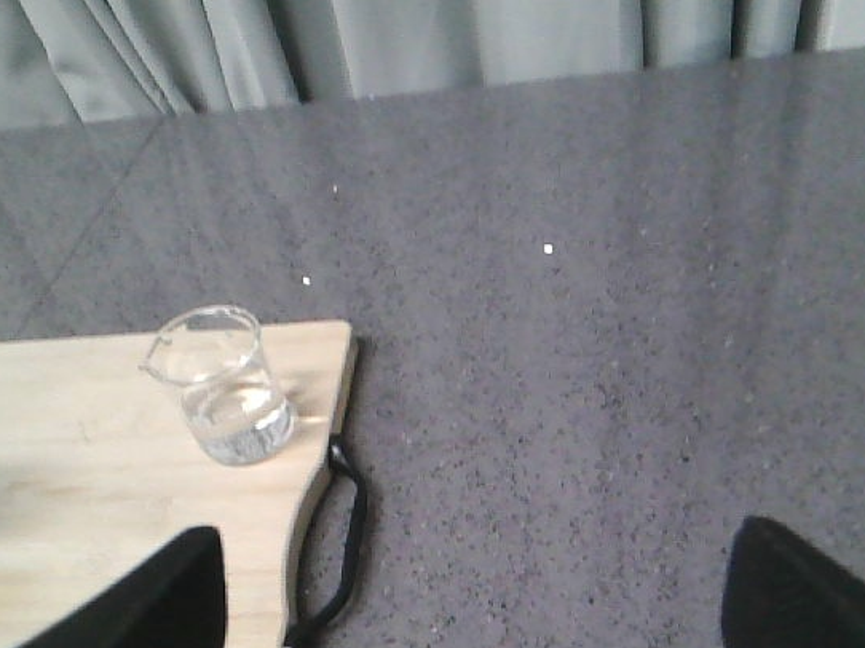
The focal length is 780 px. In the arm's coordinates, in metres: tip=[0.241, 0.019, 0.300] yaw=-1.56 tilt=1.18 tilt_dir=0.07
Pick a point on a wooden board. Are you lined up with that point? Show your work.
Wooden board: pixel (88, 468)
Where the gripper would land if lowered vertically: below the image
Offset right in the image ≈ -0.215 m
Offset up in the image ≈ 0.180 m
Image right, in the arm's axes = (cos(yaw), sin(yaw)) = (cos(-1.56), sin(-1.56)) = (0.011, -1.000)
Image up, in the arm's axes = (-sin(yaw), cos(yaw)) = (1.000, 0.011)
Move = offset right × image right + offset up × image up = -0.215 × (0.011, -1.000) + 0.180 × (1.000, 0.011) = (0.178, 0.217) m
New position = tip + move = (0.241, 0.019) + (0.178, 0.217) = (0.419, 0.236) m
Length of the move = √(0.178² + 0.217²) = 0.281 m
Lined up (within 0.02 m)? 0.281 ≥ 0.02, so no
